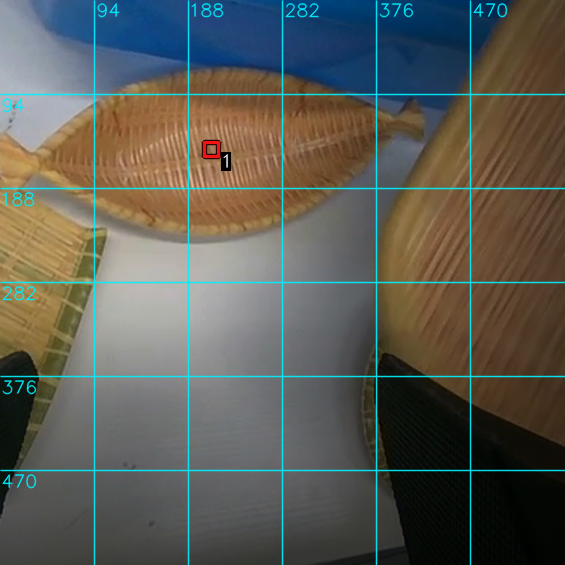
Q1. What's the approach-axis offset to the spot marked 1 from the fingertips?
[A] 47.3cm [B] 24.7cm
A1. [B] 24.7cm

